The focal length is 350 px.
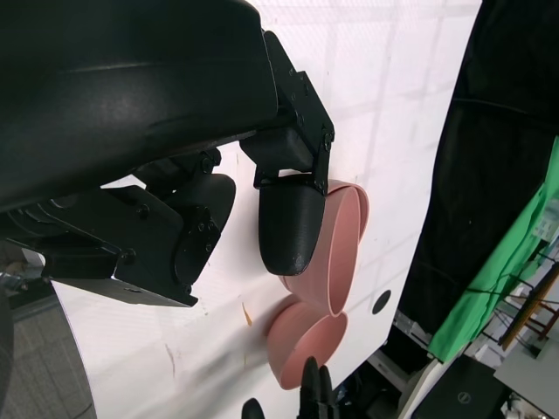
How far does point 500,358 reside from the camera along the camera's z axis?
1.408 m

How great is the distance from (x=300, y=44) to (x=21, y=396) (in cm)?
100.8

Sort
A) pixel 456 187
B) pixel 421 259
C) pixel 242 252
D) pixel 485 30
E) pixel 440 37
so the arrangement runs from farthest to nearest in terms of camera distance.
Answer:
pixel 421 259, pixel 456 187, pixel 485 30, pixel 440 37, pixel 242 252

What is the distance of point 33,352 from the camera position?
2.569 feet

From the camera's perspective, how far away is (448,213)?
0.926 meters

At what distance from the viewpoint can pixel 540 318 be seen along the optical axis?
115.2 centimetres

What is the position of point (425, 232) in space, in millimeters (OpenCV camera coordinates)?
(409, 67, 997)

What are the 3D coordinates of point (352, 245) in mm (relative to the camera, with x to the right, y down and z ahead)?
(70, 37, 356)

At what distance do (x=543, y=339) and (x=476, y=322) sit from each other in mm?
475

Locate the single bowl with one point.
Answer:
[305,344]

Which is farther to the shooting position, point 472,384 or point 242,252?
point 472,384

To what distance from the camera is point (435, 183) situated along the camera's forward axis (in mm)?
920

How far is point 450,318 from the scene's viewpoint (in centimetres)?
103.2

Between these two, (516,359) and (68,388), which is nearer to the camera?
(68,388)

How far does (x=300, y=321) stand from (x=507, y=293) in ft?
3.394

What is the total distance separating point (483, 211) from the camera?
86.3cm

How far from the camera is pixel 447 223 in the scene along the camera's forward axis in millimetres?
940

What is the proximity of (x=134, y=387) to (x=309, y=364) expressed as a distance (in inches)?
7.01
